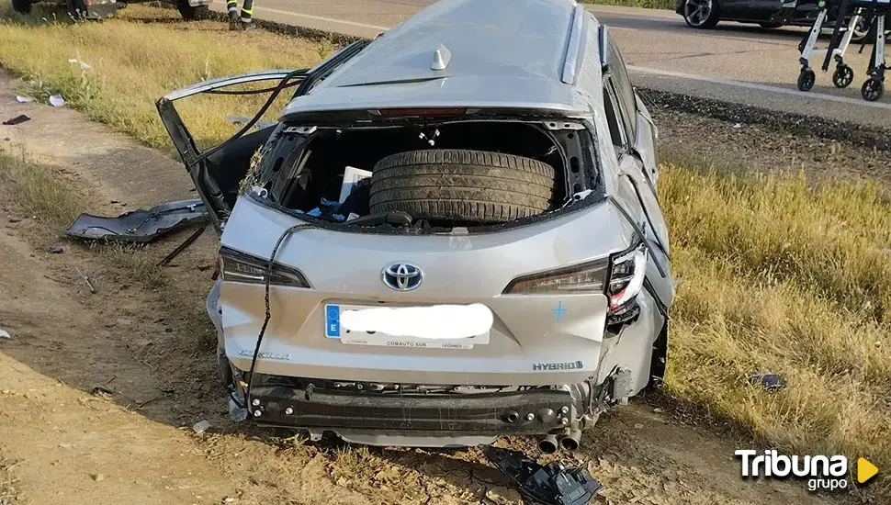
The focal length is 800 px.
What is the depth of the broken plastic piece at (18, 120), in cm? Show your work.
Endpoints: (3, 124), (28, 116)
Actual span ≈ 29.2 cm
Apparent span = √((28 − 3)² + (124 − 116)²) = 26 px
Depth = focal length × actual span ÷ apparent span = 800 × 29.2 ÷ 26 = 898.5 cm
